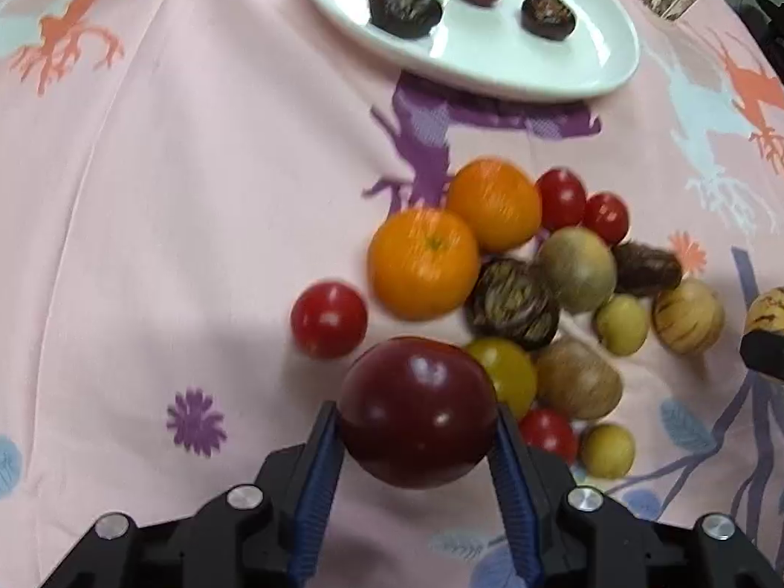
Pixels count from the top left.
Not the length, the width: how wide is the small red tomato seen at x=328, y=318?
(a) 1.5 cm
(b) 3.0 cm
b
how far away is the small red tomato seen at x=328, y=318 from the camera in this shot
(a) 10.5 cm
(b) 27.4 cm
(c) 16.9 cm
c
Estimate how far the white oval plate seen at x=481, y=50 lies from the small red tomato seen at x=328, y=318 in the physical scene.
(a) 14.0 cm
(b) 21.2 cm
b
